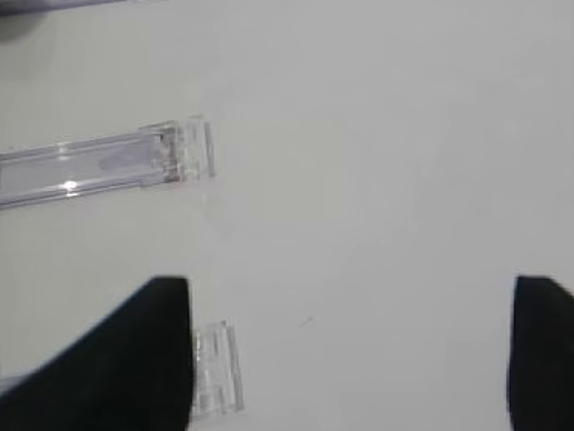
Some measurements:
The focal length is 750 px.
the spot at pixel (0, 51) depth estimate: 465 mm
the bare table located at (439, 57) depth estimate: 434 mm
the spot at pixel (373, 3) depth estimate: 464 mm
